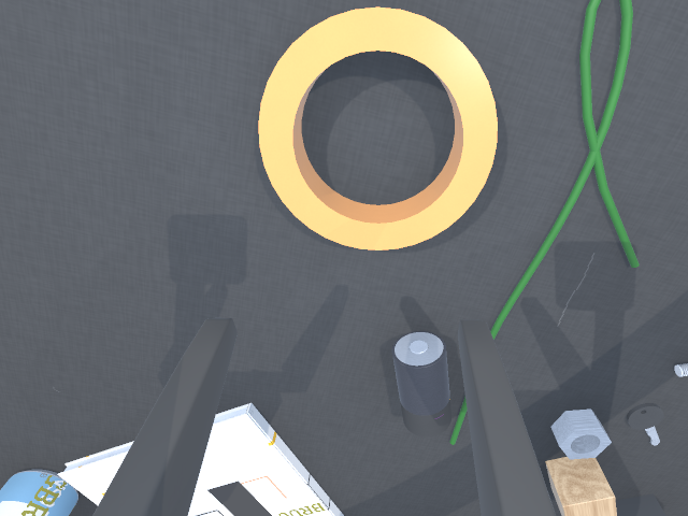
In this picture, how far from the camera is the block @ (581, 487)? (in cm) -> ~29.1 cm
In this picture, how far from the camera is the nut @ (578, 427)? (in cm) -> ~27.6 cm
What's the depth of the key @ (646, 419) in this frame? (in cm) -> ~28.5 cm
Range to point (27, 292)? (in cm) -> ~27.0 cm
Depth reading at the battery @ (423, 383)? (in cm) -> ~24.0 cm
